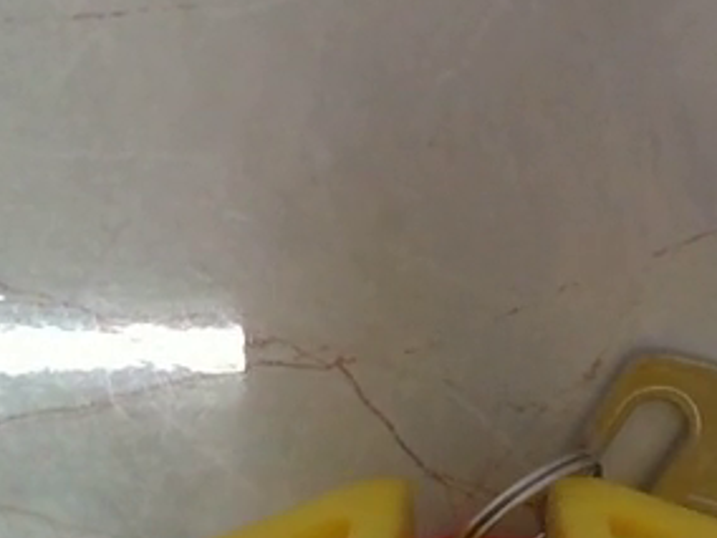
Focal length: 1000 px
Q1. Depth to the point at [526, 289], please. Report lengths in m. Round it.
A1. 0.09 meters.

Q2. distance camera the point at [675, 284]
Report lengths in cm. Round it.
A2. 9 centimeters.

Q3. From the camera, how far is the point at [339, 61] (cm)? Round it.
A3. 8 centimeters.

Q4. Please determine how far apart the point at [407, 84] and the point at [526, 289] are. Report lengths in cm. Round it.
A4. 2 centimeters.

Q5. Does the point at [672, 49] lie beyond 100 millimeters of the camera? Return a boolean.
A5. False

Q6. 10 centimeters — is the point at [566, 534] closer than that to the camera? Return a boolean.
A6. True

